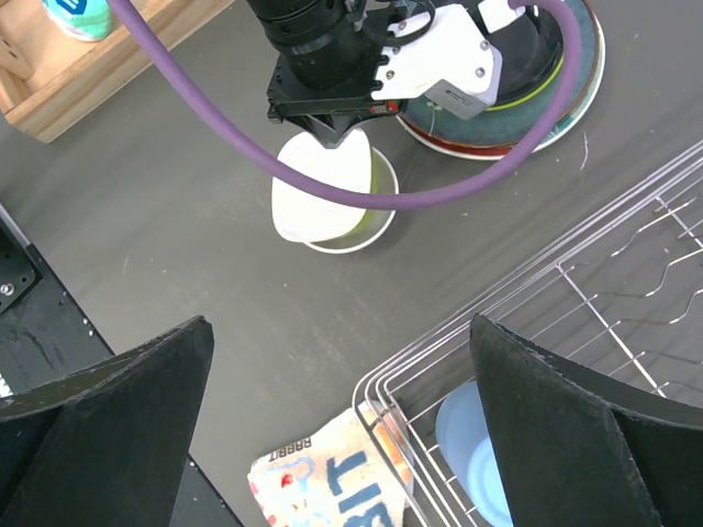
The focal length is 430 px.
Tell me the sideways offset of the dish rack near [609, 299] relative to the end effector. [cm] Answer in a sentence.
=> The TCP must translate sideways to align with the dish rack, by 24.4 cm right.
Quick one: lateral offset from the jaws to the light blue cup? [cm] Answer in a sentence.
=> The off-center distance of the light blue cup from the gripper centerline is 8.2 cm right.
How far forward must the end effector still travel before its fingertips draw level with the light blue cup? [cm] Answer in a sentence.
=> For the fingertips to be even with the light blue cup, the arm must advance 2.4 cm.
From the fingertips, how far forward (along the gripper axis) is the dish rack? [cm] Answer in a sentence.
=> Ignoring sideways offset, the dish rack is ahead of the fingertips along the tool axis by 15.1 cm.
